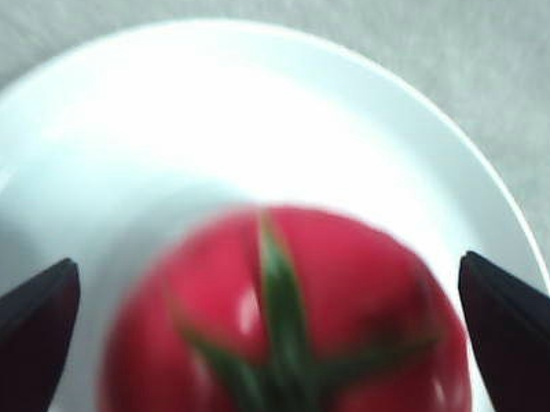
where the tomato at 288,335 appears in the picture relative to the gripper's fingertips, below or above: Below.
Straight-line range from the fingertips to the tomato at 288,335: 0.5 in.
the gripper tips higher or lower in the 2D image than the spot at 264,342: Higher.
